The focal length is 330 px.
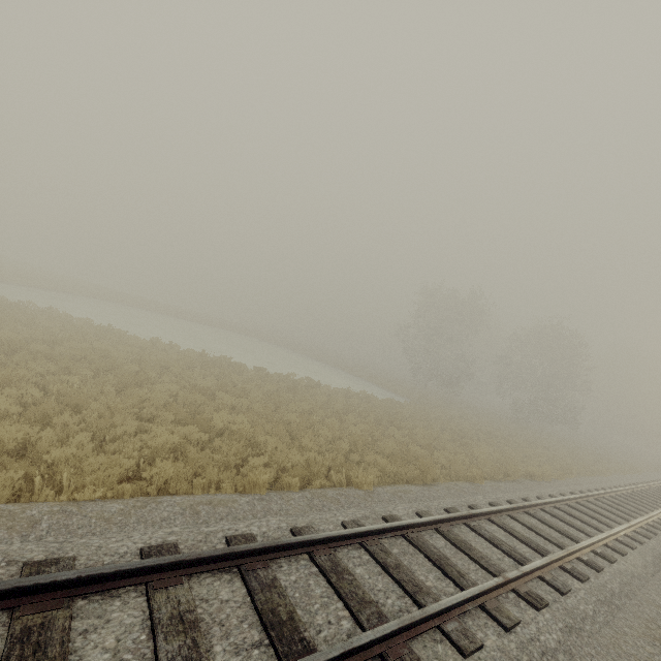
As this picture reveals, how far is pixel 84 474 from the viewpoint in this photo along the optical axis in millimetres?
5469

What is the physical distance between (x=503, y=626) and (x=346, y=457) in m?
6.74

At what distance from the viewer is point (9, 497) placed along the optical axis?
16.2 ft

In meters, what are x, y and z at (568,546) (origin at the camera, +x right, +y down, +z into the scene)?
(5.60, 5.09, 7.78)

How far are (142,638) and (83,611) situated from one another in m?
0.63

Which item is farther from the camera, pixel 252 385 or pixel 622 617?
pixel 252 385

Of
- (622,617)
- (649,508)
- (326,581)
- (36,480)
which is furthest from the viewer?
(649,508)

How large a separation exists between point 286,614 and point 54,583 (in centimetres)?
234

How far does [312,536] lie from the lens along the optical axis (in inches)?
194

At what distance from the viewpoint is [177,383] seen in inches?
489

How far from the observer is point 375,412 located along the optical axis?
1911cm

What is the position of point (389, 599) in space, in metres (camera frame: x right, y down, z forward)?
(0.81, 3.66, 4.50)

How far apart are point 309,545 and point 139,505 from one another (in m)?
2.65

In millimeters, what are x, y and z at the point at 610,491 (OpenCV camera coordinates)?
(12302, 7046, 14500)

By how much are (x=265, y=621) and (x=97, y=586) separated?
1.76m

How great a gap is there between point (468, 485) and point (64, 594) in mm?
10657

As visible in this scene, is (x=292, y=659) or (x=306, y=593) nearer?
(x=292, y=659)

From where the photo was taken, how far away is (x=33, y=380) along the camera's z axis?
877 centimetres

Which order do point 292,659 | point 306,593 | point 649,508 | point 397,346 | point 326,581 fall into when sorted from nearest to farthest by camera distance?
1. point 292,659
2. point 306,593
3. point 326,581
4. point 649,508
5. point 397,346

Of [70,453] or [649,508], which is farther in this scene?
[649,508]
